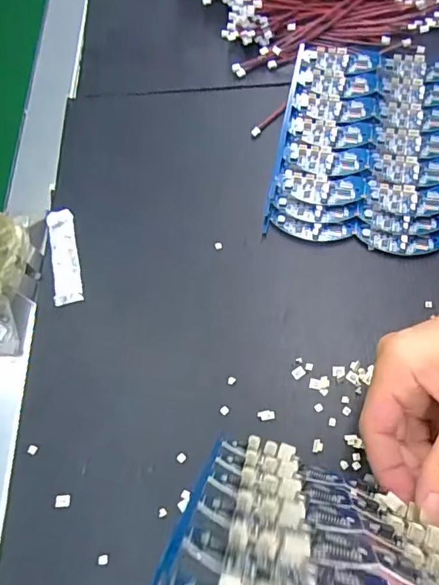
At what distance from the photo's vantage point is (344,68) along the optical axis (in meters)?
0.388

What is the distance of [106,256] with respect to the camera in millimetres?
372

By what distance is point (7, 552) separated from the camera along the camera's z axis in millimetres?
307

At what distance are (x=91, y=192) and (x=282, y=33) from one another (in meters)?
0.222

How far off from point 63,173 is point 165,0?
209 mm

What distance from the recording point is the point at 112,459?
0.317 metres

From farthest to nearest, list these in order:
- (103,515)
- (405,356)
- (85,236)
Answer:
(85,236), (103,515), (405,356)

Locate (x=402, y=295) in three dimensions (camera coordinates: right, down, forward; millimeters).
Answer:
(133, 2, 331)

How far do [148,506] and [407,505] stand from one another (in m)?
0.162

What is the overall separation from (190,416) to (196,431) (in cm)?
1.1

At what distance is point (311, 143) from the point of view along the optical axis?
36.6 centimetres

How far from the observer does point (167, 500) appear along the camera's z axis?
11.92 inches

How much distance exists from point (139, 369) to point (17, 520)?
0.375ft

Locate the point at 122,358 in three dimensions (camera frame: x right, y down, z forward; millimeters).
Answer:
(-65, 45, 339)

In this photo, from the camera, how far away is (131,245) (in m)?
0.372

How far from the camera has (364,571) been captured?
149 millimetres

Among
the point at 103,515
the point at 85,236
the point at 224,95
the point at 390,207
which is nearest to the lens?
the point at 103,515

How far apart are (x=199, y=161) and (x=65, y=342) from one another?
0.572 ft

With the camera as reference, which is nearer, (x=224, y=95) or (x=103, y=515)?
(x=103, y=515)

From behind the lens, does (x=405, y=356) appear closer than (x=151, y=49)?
Yes

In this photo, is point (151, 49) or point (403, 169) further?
point (151, 49)

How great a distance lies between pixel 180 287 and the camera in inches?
13.99

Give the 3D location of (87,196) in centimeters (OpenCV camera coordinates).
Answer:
(-10.1, -7.6, 39.7)
